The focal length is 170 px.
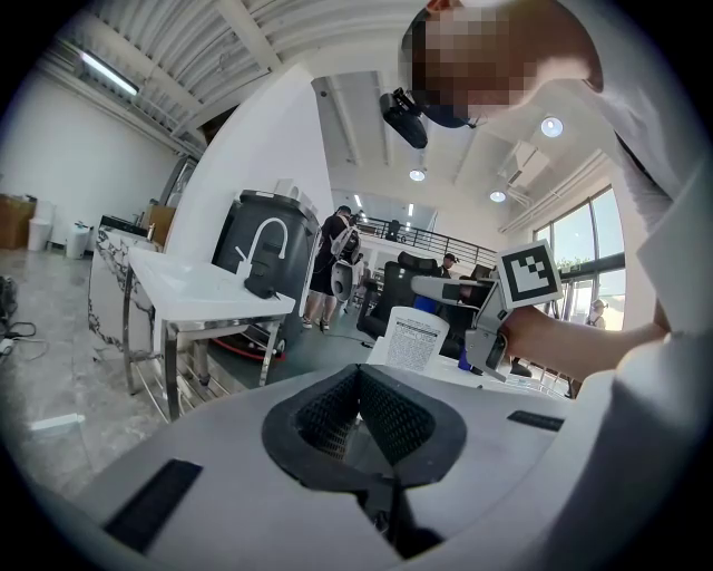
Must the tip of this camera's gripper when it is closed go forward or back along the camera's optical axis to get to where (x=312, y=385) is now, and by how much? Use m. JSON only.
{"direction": "back", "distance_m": 0.026}

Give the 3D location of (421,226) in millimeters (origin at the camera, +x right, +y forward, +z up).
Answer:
(3078, 7242, 2582)

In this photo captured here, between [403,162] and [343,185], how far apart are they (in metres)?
2.760

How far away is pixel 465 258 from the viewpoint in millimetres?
6049

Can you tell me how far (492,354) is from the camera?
16.2 centimetres

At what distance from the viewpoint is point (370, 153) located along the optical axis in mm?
5956

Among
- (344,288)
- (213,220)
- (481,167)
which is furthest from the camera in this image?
(481,167)

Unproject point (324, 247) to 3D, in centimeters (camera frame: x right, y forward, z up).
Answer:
(-37.1, 202.4, 44.2)

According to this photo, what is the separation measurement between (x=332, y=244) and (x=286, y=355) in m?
1.238

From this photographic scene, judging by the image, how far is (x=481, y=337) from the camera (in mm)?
174

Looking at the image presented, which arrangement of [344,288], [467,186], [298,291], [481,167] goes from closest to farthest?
[298,291] → [344,288] → [481,167] → [467,186]

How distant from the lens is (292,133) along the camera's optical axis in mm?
1996

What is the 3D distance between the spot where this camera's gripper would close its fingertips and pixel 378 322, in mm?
730

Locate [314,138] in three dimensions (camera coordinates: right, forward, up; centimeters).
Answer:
(-75.5, 255.2, 271.5)

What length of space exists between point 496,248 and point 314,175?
24.400 ft

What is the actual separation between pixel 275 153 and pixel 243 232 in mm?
1815

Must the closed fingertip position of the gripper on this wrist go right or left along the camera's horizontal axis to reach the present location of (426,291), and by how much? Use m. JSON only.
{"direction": "right", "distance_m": 0.094}

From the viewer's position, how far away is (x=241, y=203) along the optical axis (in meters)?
0.982

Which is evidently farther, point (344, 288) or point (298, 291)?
point (344, 288)

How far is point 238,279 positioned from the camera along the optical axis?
0.660 metres

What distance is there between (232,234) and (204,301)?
0.887m

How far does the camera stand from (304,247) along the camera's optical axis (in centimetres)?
113.8

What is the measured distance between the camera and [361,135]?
16.800 feet

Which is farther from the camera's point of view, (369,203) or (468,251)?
(369,203)

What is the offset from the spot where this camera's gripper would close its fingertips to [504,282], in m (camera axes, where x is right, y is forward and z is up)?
(0.152, 0.036, 0.054)

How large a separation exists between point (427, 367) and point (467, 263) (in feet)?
23.670

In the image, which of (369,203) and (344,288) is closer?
(344,288)
